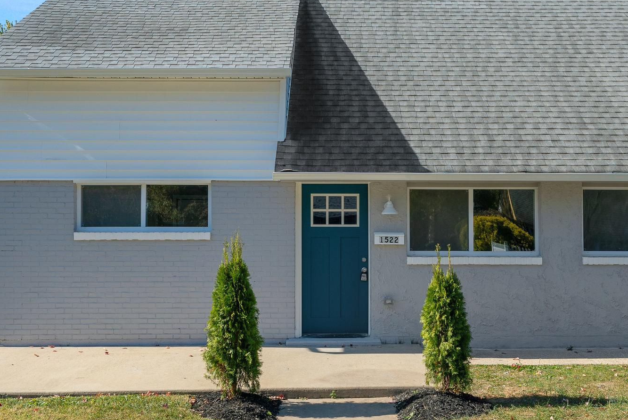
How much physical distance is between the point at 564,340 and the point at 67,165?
8.27m

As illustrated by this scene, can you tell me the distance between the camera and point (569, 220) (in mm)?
9901

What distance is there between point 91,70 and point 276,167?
3.14m

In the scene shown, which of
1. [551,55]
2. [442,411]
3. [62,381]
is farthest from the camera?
[551,55]

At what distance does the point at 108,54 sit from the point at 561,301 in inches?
320

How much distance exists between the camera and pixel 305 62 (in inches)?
452

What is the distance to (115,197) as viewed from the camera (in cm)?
1042

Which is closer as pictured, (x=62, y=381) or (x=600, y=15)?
(x=62, y=381)

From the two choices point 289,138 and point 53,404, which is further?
point 289,138

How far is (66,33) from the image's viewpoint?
11.1 metres

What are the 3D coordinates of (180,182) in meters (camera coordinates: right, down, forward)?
(-2.09, -0.43, 10.19)

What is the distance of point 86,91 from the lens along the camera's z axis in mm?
10266

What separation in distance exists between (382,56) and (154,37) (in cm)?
397

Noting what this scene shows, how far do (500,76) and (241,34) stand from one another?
14.9 ft

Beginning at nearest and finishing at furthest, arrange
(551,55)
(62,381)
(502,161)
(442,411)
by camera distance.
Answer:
(442,411)
(62,381)
(502,161)
(551,55)

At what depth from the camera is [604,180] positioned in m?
9.65

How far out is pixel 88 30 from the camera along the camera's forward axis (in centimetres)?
1120

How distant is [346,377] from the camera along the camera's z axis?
7942mm

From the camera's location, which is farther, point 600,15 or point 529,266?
point 600,15

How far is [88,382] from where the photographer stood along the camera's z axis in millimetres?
7875

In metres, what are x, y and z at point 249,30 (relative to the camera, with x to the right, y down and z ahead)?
(-1.10, -3.08, 11.13)

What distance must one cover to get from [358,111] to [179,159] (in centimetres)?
298

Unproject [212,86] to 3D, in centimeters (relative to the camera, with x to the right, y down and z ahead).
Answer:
(-158, -194, 1019)
